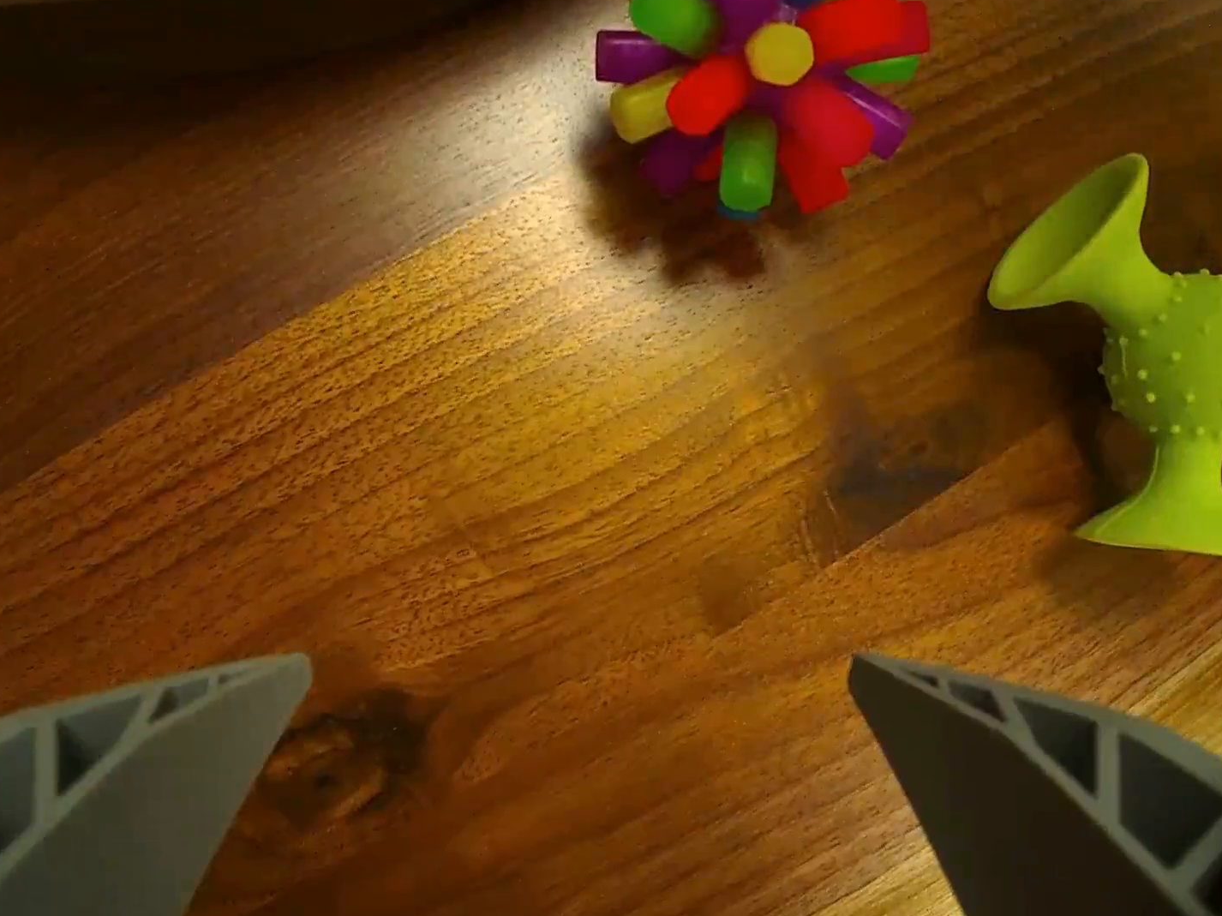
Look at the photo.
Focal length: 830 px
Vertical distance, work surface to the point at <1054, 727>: 13.6 cm
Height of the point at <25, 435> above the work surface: 0.0 cm
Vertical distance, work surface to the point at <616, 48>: 3.5 cm
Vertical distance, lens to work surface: 21.3 cm
